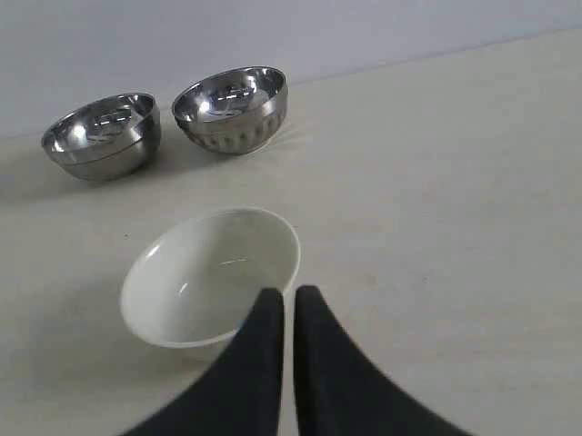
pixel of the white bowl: (212, 274)
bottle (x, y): not in view
